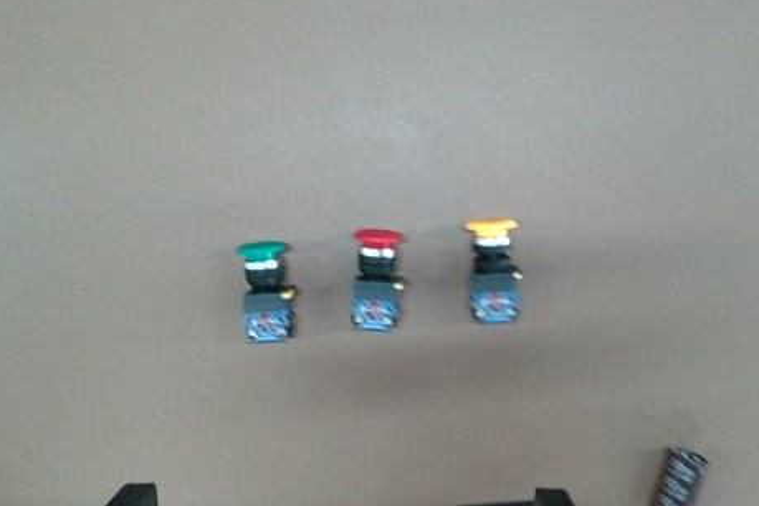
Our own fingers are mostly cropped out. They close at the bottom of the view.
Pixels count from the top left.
The in-plane displacement between the gripper axis and the green-capped button at <262, 293> amounts to 9.0 centimeters to the left and 0.3 centimeters up.
The approach-axis offset between the TCP and the green-capped button at <262, 293> is 34.5 centimeters.
